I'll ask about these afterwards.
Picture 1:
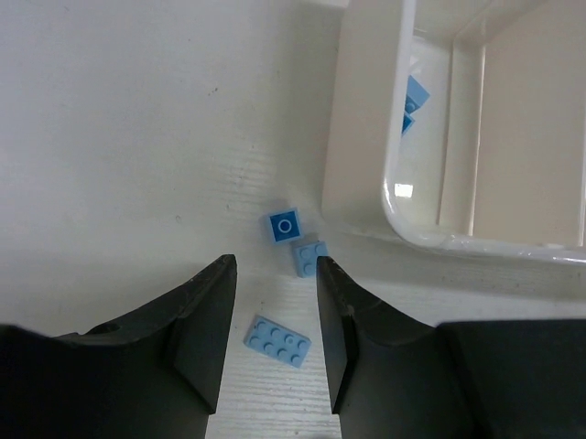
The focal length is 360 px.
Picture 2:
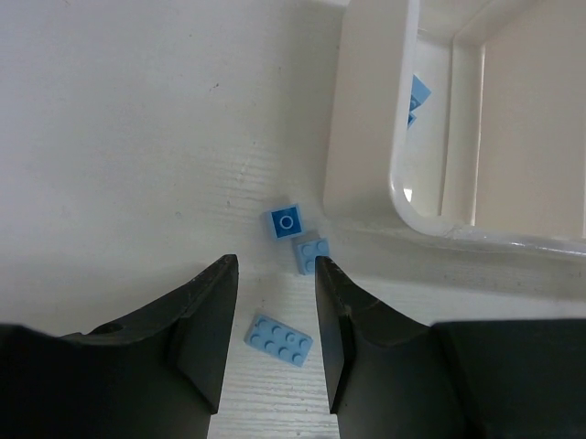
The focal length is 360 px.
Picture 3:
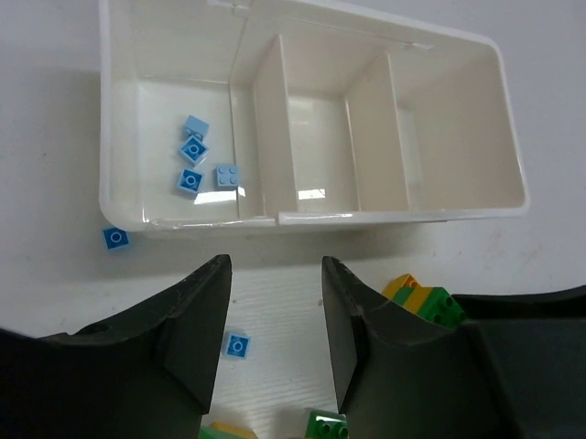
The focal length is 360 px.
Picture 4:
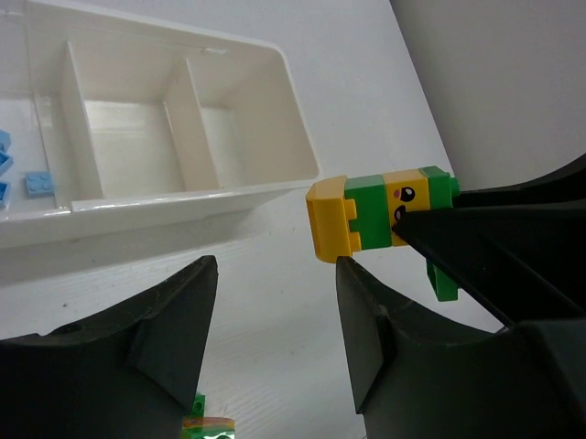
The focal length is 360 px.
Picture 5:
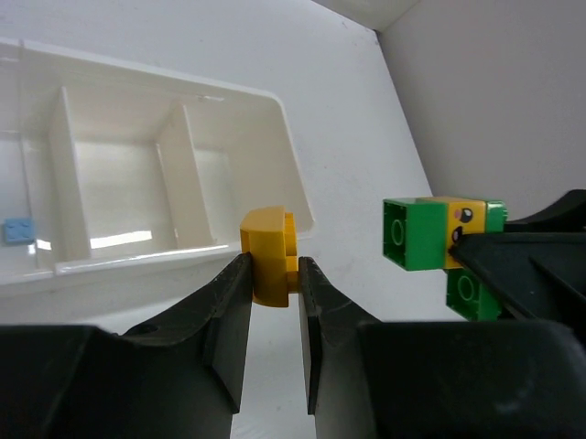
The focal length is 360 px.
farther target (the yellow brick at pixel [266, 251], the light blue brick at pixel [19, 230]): The light blue brick
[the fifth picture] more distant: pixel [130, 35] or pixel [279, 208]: Pixel [130, 35]
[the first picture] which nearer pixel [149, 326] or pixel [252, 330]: Pixel [149, 326]
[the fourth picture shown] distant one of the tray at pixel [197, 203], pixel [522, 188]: The tray at pixel [197, 203]
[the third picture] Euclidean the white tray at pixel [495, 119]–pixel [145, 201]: 270 millimetres
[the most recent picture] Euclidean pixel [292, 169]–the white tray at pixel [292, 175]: 5 millimetres
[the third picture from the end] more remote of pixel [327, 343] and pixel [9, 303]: Pixel [327, 343]
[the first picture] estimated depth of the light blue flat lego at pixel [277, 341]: 184 millimetres
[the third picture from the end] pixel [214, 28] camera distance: 226 millimetres
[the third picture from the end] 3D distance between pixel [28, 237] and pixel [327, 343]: 220 millimetres
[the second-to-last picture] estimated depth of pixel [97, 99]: 310 millimetres
